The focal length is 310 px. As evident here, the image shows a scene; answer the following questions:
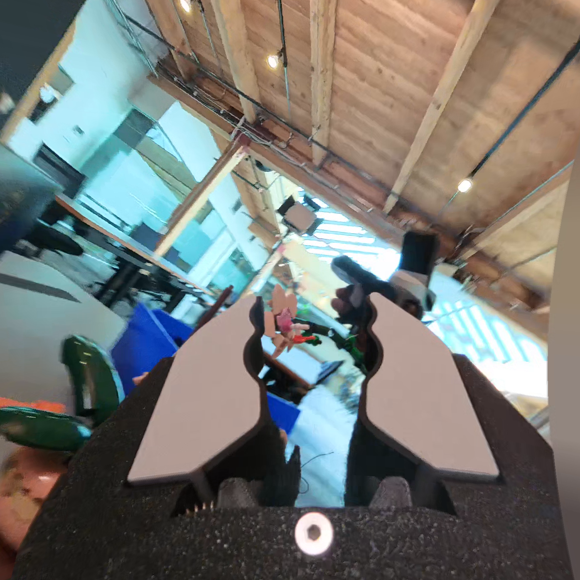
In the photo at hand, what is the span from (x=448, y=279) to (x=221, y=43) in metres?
4.165

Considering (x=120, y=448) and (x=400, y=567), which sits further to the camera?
(x=120, y=448)

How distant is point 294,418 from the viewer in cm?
55.1

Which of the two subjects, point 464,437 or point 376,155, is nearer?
point 464,437

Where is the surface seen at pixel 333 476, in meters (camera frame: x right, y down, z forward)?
(0.469, 1.950, 3.014)

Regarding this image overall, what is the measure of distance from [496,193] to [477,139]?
26.25 inches

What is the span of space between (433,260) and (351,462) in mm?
283

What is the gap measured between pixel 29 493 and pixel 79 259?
5.621m

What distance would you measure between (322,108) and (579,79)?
7.885 ft

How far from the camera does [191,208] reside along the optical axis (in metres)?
4.940

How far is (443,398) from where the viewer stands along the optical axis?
7.2 cm

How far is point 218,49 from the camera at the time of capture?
4.551 metres

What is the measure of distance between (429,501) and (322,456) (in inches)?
153.84

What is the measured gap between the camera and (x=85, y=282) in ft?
12.890

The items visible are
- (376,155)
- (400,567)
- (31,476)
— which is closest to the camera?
(400,567)

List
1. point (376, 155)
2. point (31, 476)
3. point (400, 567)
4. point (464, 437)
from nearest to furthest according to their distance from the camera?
point (400, 567), point (464, 437), point (31, 476), point (376, 155)

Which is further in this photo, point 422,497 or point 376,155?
point 376,155

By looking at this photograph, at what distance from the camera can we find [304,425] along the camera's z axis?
4.217 metres

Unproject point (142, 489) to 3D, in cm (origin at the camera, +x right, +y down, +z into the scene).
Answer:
(-2.8, 3.9, 5.9)

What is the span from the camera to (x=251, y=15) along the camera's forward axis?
3.702 m

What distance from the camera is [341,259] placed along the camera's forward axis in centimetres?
29.7

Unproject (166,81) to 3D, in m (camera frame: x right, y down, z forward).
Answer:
(-1.881, -3.209, 5.390)

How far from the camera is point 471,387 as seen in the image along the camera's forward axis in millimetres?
75
